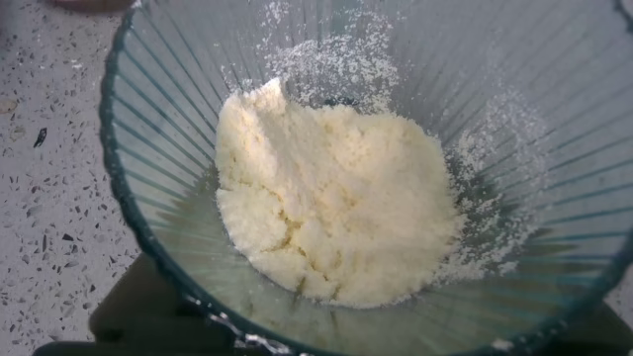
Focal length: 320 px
the point at 37,285 range from camera: 0.14 meters
the point at 32,126 depth value: 0.17 meters
which nearer the point at 58,101 or the point at 16,244: The point at 16,244
distance between the point at 109,261 and the point at 32,126: 0.09 meters
distance from camera to the point at 63,156: 0.16 meters
distance from the point at 63,156 to the point at 58,101: 0.03 meters
the point at 25,134 distance to camera: 0.16 meters
